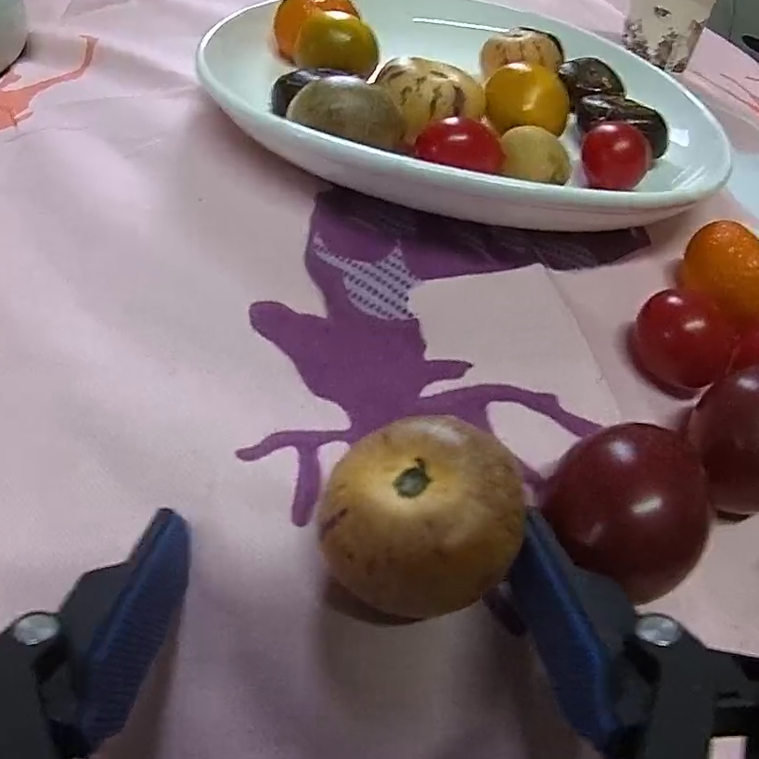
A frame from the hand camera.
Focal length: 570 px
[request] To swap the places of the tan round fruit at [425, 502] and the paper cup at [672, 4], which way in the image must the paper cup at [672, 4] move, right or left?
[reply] Left.
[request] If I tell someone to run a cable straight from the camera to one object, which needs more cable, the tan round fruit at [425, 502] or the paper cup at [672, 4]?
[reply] The paper cup.
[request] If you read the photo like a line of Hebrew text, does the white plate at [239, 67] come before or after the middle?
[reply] After.
